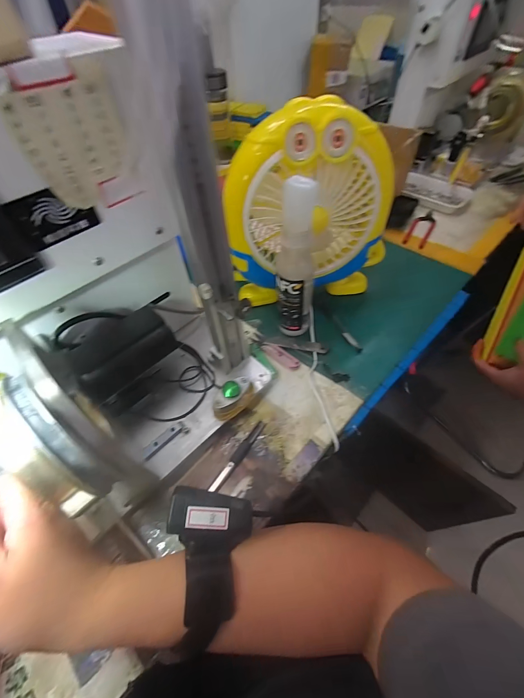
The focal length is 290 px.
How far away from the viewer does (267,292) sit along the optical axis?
0.514 m

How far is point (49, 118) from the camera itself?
7.91 inches

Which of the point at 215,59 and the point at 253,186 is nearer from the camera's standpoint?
the point at 253,186

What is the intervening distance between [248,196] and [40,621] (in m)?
0.441

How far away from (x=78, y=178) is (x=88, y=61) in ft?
0.241

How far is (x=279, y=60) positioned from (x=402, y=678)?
4.565 ft

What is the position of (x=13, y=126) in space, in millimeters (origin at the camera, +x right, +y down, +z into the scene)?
(-164, -147, 191)

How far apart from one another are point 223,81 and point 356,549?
1008 mm

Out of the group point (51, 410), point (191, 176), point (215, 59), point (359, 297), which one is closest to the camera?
point (51, 410)

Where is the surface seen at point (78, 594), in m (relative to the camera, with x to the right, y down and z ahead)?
(-0.128, 0.171, 0.202)

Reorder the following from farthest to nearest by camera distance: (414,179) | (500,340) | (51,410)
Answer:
(414,179) → (500,340) → (51,410)

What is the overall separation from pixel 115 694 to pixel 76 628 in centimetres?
12.4

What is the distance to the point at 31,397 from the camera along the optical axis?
0.197 metres

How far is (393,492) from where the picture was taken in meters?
0.857

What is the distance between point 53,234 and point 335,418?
0.352 m

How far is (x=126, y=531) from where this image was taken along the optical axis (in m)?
0.307

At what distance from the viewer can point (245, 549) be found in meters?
0.240

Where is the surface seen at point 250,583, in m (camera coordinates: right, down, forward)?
(-0.009, 0.184, 0.228)

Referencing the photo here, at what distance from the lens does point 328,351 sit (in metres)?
0.446

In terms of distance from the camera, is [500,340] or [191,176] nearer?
[191,176]

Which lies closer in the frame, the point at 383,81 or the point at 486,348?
the point at 486,348

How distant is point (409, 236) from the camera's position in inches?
24.31

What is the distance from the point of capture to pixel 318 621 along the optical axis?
22.8cm
